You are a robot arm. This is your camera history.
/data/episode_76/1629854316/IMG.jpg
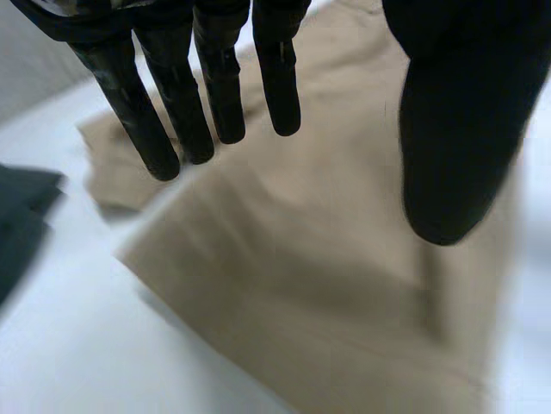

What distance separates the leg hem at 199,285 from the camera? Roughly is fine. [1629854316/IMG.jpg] 220 mm
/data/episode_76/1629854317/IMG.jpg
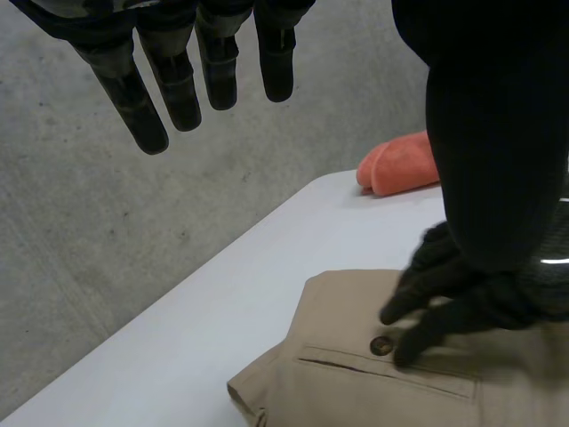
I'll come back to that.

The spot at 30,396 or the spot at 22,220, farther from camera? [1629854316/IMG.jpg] the spot at 22,220
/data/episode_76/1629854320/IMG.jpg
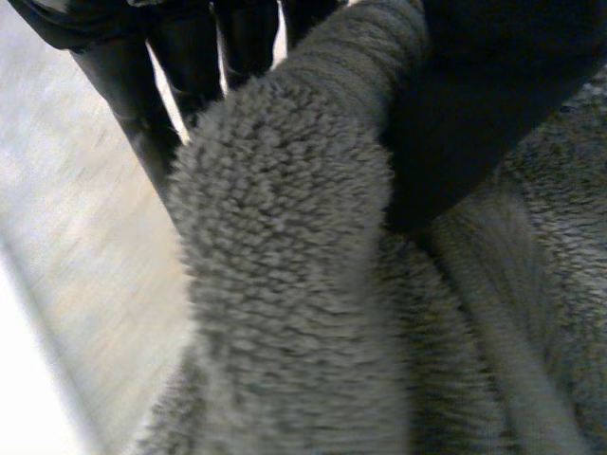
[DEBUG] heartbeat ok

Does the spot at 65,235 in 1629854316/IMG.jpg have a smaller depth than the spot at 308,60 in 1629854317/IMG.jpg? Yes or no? yes
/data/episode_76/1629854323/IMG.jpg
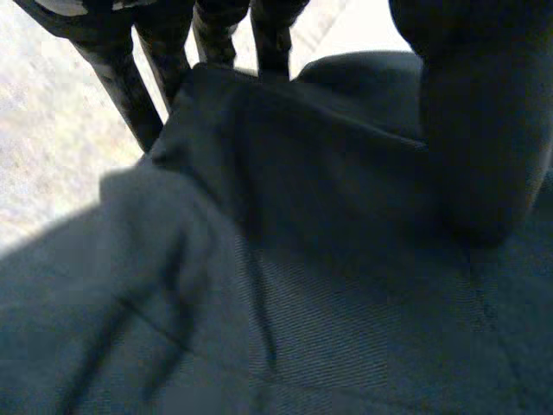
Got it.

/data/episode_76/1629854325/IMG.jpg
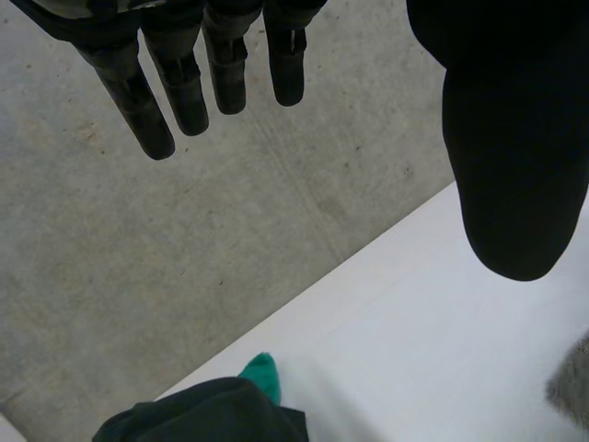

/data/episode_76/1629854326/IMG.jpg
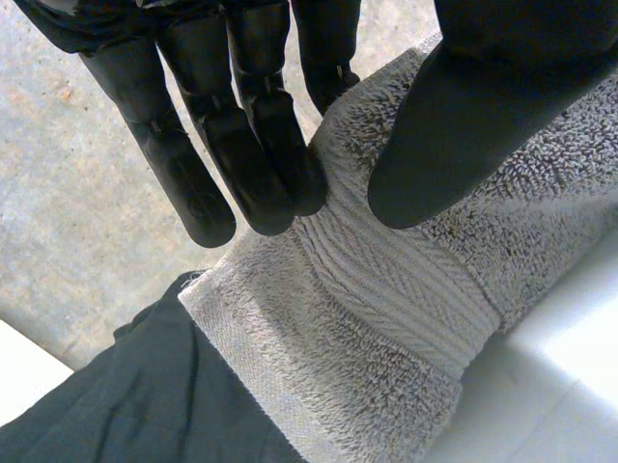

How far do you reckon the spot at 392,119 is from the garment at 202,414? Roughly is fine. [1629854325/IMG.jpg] 619 mm
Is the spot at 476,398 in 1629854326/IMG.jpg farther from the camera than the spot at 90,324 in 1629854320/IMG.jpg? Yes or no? no
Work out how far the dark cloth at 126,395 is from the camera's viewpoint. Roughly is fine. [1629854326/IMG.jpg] 235 mm
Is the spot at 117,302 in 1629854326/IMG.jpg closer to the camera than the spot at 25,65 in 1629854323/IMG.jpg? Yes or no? no
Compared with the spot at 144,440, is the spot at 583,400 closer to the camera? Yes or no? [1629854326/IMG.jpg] yes
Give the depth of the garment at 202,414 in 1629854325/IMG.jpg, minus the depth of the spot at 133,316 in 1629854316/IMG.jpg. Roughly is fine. 38 mm
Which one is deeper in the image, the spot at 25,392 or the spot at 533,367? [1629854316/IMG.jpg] the spot at 25,392
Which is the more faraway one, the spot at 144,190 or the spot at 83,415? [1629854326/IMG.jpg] the spot at 144,190
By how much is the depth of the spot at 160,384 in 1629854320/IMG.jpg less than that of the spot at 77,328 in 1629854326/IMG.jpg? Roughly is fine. 94 mm
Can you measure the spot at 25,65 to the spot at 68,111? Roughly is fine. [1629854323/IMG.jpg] 68 mm
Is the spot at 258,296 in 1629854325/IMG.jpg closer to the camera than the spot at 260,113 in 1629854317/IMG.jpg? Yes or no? yes
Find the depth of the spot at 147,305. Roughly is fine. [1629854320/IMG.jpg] 560 mm
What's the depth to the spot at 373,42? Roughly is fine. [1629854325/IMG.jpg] 677 mm
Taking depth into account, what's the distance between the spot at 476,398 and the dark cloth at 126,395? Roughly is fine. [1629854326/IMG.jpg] 203 mm
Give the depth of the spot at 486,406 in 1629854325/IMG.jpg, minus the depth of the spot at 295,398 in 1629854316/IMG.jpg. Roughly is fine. 118 mm
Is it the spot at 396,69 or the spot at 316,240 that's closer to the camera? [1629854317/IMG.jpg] the spot at 316,240
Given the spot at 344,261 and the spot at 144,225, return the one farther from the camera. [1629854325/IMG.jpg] the spot at 344,261
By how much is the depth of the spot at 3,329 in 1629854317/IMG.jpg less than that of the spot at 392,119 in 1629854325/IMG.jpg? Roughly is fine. 202 mm
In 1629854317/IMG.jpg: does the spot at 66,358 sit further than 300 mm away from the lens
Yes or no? yes
